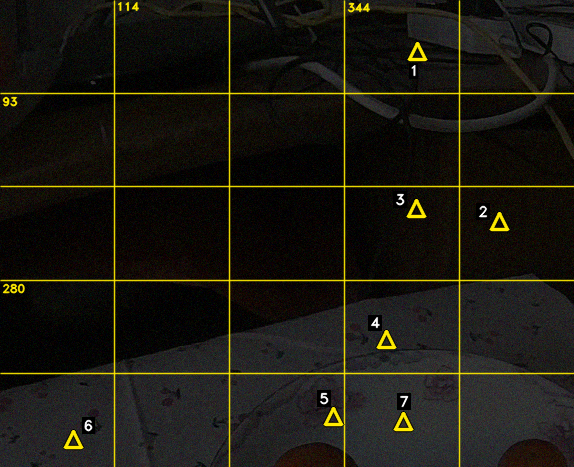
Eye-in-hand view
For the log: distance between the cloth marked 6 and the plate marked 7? ~17.2cm
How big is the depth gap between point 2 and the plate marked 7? ~12.9cm
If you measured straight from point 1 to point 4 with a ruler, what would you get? ~28.2cm
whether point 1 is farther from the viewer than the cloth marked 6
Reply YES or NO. YES
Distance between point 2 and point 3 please ~6.2cm
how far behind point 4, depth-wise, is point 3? ~9.1cm
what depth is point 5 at ~26.7cm
